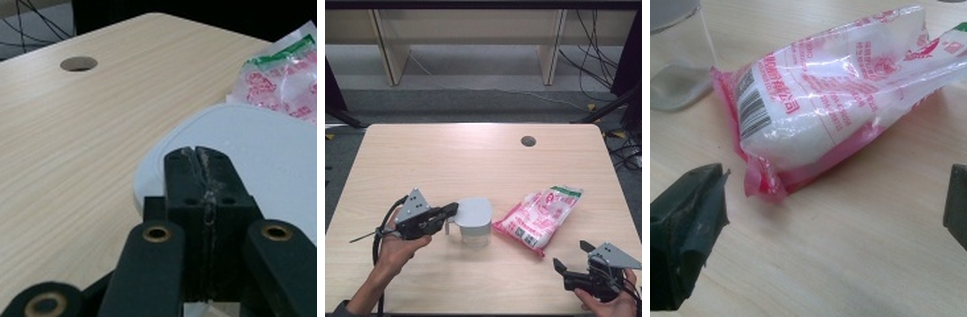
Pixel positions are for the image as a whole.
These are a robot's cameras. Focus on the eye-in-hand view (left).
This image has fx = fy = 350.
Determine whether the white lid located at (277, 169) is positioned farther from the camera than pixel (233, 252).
Yep

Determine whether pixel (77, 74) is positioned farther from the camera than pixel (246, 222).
Yep

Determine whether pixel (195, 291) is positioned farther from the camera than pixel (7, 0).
Nope

